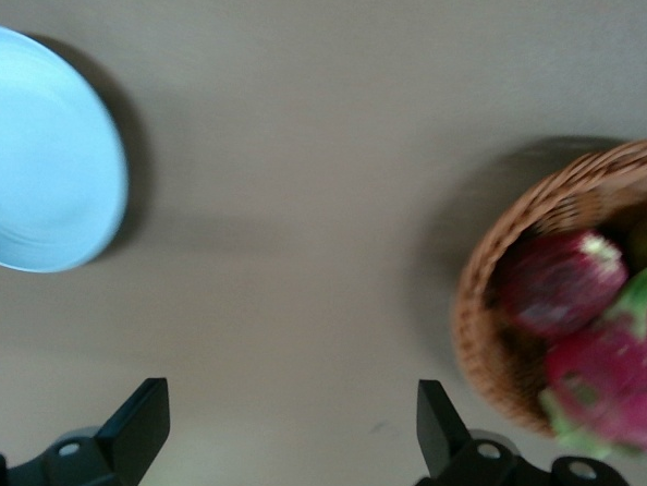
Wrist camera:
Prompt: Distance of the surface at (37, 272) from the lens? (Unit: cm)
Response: 40.0 cm from the camera.

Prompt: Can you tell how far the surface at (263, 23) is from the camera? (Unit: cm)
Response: The camera is 30.9 cm from the surface at (263, 23).

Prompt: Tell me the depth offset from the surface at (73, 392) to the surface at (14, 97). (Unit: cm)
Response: Looks like -11.2 cm.

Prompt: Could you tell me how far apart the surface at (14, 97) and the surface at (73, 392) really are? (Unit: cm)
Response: Just about 30.2 cm.

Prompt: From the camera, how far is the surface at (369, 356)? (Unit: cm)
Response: About 40.0 cm.

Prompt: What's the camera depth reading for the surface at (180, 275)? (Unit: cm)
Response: Its depth is about 38.7 cm.

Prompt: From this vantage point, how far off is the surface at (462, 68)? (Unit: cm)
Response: Depth: 30.9 cm.

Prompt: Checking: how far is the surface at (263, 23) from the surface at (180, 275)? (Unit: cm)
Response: Best guess: 22.4 cm.

